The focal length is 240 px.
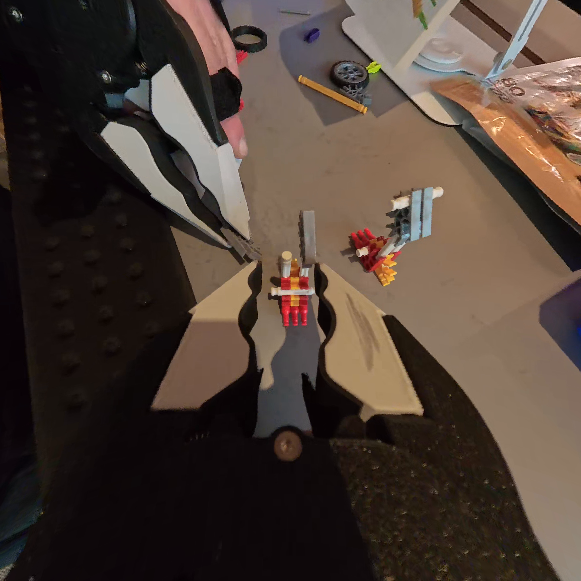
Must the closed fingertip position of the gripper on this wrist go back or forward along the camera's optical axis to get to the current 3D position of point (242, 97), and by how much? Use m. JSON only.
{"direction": "forward", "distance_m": 0.111}

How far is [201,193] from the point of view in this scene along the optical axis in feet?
0.653

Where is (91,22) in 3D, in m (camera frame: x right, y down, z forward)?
(-0.093, -0.126, 0.115)

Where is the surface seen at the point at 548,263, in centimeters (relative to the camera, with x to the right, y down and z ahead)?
(22.3, -2.3, 21.1)

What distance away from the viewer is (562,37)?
0.355m

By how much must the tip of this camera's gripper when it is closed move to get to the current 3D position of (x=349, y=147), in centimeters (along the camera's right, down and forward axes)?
(6.0, -13.0, 9.5)

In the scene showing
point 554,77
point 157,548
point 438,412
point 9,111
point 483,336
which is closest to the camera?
point 157,548

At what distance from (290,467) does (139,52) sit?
19.3cm

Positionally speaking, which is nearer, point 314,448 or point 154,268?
point 314,448

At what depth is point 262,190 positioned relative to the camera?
22.1 cm

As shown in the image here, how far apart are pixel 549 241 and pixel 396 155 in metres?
0.159

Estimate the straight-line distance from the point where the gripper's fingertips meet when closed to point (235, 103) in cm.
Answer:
11.3

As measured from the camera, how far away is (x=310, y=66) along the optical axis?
292 mm

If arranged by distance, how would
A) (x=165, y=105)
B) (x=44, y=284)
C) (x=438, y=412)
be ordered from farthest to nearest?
(x=44, y=284) > (x=165, y=105) > (x=438, y=412)

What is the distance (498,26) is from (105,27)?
20.74 inches

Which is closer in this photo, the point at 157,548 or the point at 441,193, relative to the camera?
the point at 157,548

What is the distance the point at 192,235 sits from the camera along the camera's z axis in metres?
0.200

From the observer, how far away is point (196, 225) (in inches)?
7.02

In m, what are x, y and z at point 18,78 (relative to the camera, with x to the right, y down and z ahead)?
(-0.247, -0.192, 0.221)

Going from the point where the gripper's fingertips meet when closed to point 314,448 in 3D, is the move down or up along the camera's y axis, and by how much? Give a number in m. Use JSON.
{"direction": "down", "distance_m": 0.048}

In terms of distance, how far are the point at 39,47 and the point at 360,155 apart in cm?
23.3

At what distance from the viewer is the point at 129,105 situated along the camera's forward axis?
15.3 cm

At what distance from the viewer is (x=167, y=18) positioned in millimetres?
111

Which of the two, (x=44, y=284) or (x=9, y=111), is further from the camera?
(x=9, y=111)

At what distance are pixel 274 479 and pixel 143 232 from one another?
0.594 ft

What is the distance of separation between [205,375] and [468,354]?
0.624 ft

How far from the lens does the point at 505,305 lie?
0.195 m
